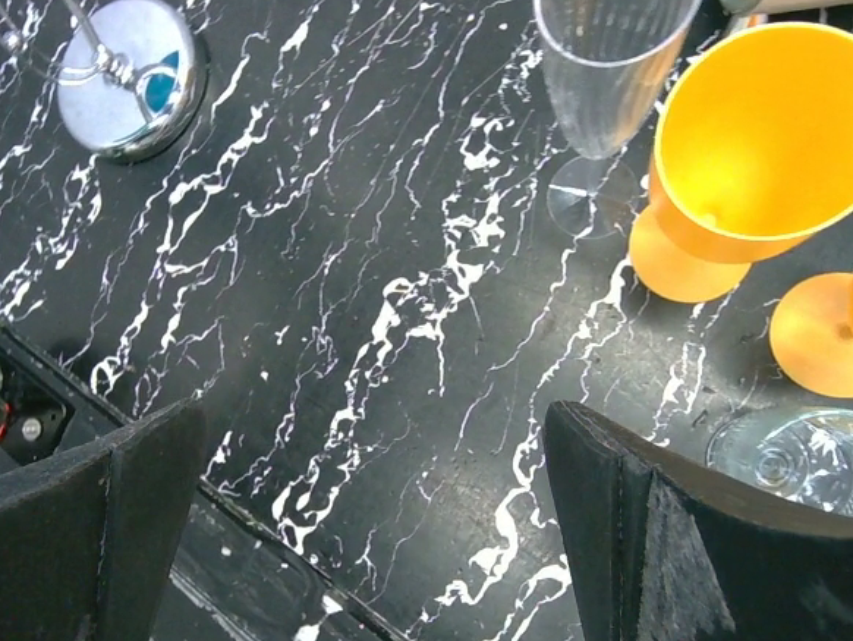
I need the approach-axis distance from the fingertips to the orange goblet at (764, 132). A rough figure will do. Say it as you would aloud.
Sixteen centimetres.
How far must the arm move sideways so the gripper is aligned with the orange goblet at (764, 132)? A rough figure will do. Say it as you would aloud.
Eighteen centimetres to the right.
